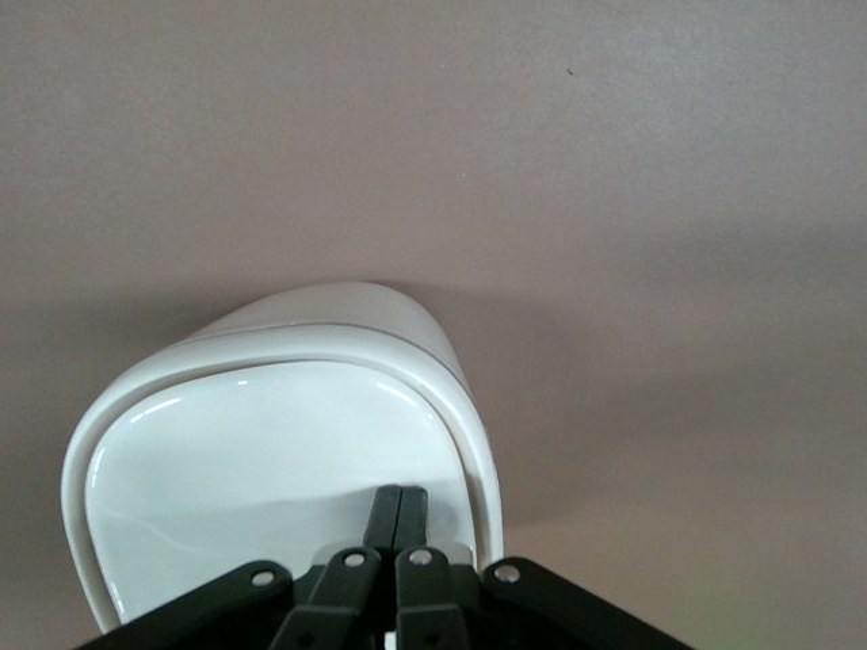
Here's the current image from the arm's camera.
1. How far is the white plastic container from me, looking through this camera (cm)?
14.2
